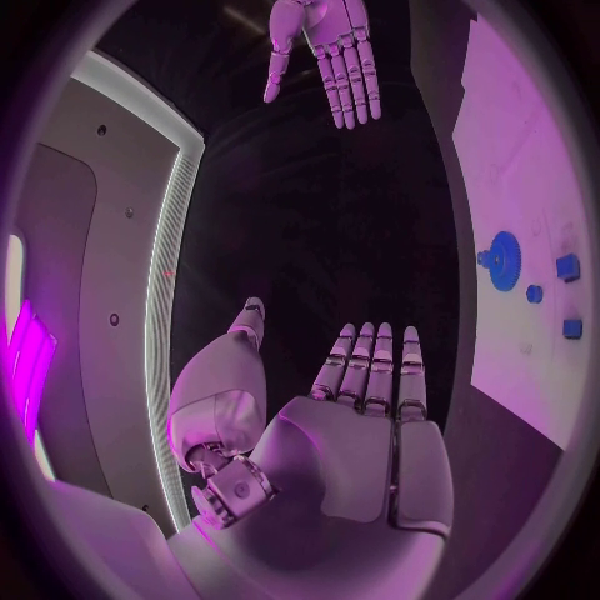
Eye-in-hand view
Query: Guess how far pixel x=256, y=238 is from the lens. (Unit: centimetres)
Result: That's 81.0 cm.
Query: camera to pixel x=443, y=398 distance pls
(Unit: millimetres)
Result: Close to 395 mm.
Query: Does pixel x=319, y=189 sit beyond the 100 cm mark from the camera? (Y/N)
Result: N.
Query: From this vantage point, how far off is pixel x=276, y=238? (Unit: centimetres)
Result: Depth: 76.1 cm.
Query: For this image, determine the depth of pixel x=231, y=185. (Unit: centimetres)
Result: Roughly 92.9 cm.
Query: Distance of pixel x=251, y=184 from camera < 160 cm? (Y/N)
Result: Y.
